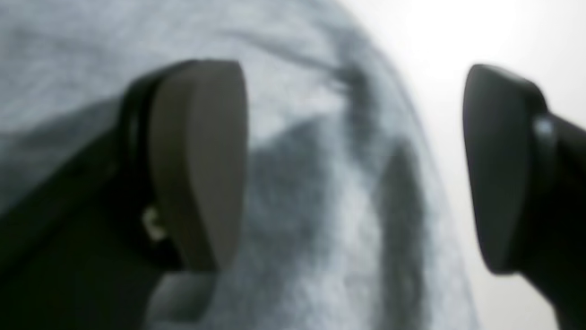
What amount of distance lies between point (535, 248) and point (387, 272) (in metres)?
0.06

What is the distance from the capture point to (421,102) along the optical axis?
141mm

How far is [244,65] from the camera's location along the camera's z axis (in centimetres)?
12.9

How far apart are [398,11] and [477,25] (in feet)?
0.09

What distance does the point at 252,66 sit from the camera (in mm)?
130

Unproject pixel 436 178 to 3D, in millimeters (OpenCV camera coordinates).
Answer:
(44, 4, 144)

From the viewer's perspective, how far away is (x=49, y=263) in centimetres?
7.0

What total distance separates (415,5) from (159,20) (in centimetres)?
7.0

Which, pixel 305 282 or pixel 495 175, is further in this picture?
pixel 305 282

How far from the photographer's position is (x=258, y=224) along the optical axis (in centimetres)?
13.6

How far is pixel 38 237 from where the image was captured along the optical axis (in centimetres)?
6.9

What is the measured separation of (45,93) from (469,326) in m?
0.14

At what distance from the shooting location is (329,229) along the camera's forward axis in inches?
5.45

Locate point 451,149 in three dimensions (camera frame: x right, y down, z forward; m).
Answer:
(0.048, -0.005, 0.144)

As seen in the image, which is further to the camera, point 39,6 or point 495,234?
point 39,6

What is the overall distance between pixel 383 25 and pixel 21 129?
0.310ft

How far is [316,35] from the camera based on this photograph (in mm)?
132

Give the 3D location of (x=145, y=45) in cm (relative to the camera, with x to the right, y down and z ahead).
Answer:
(-3.5, -3.0, 12.4)

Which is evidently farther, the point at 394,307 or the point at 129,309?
the point at 394,307

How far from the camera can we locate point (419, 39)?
0.14 meters

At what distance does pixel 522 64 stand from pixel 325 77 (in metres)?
0.07
